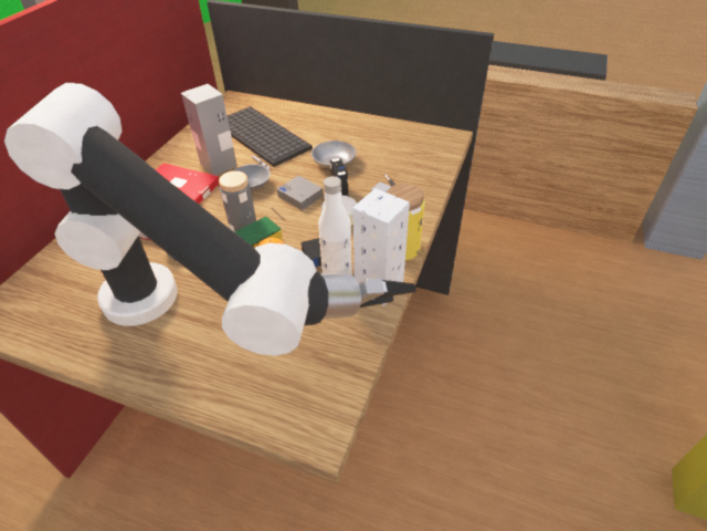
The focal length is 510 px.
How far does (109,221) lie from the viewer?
82.1cm

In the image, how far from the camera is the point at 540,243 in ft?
6.944

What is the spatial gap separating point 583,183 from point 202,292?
62.90 inches

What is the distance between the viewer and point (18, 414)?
1.229 metres

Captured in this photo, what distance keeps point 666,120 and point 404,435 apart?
1.374 meters

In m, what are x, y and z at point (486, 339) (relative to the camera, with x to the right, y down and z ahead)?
(0.464, 0.256, 1.777)

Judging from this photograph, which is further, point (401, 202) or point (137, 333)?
point (137, 333)

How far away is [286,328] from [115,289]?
0.439m

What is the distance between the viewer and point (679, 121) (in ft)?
5.663

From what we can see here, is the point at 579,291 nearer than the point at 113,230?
No

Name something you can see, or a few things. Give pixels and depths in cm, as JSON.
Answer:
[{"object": "bowl", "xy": [255, 175], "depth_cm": 129.2}, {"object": "box", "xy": [210, 128], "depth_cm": 122.6}, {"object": "bottle", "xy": [335, 231], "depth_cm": 93.3}]

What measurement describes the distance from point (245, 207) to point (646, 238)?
1739mm

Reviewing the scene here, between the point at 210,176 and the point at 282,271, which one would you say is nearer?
the point at 282,271

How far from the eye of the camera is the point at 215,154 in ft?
4.182

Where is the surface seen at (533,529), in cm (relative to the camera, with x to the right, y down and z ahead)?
(47.1, 69.2, 133.9)

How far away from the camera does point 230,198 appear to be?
107.0cm

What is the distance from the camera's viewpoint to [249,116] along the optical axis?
148.8cm

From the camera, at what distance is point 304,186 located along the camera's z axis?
4.026 feet
